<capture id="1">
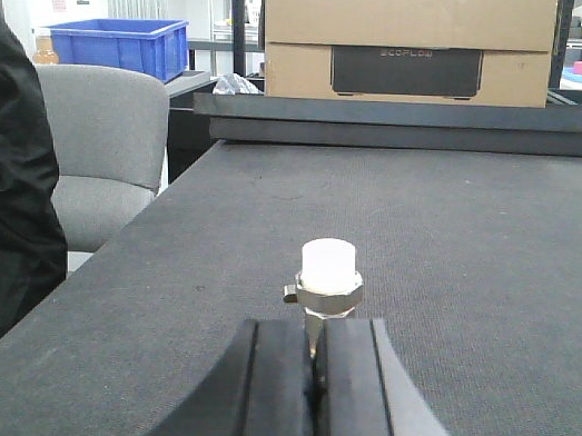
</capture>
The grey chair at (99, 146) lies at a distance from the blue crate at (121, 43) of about 21.7 inches.
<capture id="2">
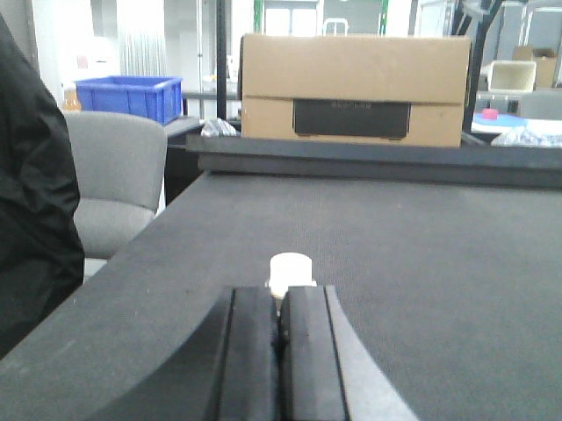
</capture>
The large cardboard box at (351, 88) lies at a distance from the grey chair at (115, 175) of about 29.6 inches.
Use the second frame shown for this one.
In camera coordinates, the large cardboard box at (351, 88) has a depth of 41.3 inches.
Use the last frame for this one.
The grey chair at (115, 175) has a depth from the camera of 52.2 inches.
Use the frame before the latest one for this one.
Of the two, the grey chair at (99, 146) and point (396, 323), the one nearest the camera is point (396, 323).
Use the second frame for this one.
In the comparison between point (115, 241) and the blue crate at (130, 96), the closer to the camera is point (115, 241).
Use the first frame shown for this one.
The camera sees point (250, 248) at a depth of 21.2 inches.
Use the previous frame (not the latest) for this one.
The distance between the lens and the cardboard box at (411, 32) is 38.0 inches.
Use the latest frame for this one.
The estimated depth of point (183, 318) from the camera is 16.5 inches.
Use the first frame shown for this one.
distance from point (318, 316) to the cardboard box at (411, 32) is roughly 29.3 inches
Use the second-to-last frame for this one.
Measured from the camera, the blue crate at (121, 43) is 70.8 inches away.
